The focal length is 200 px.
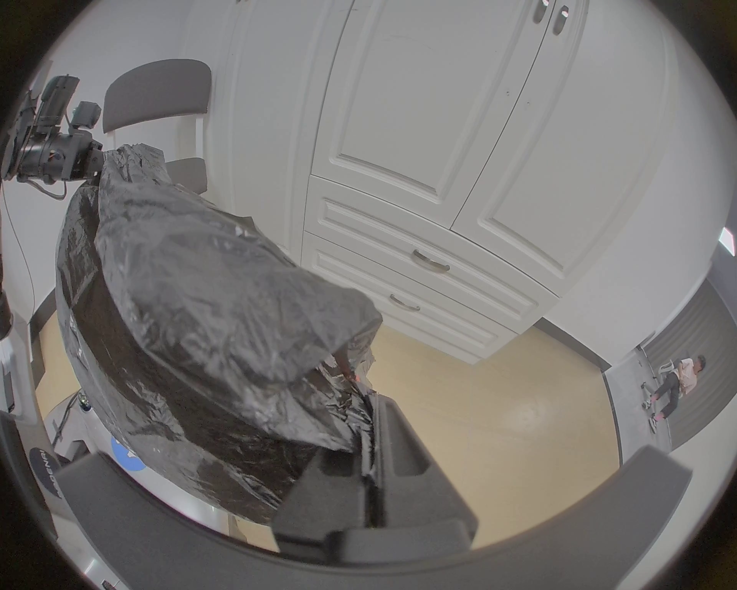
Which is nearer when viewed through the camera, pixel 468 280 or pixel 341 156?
pixel 341 156

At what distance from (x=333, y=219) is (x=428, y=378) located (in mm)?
626

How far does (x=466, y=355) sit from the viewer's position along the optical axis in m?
0.731

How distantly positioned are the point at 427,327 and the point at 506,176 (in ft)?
1.732

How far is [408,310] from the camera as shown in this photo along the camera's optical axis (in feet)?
2.206

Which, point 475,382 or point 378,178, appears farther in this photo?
point 475,382

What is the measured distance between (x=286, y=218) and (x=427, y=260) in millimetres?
467

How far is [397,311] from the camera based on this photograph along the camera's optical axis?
0.703 metres

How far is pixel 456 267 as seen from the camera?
0.512 metres

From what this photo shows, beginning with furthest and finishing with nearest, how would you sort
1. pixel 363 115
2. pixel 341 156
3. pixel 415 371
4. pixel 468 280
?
pixel 415 371, pixel 468 280, pixel 341 156, pixel 363 115

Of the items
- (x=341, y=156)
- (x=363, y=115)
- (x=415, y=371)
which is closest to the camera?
(x=363, y=115)

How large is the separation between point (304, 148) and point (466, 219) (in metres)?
0.453

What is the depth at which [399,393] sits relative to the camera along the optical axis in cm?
61.2

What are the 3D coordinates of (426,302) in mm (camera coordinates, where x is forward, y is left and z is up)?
(629, -189, -19)

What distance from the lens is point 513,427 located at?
23.94 inches

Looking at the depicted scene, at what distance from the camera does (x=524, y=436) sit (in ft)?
1.930

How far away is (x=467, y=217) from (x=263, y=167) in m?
0.606

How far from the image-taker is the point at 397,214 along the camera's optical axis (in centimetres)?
48.1

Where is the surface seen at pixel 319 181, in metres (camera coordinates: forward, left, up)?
(0.488, 0.132, 0.313)

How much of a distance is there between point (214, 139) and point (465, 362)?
130.3 centimetres

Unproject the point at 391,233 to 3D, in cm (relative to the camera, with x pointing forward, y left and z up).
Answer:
(52.1, -6.3, 17.0)

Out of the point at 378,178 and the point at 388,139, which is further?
the point at 378,178

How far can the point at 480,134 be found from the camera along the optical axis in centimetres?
30.2
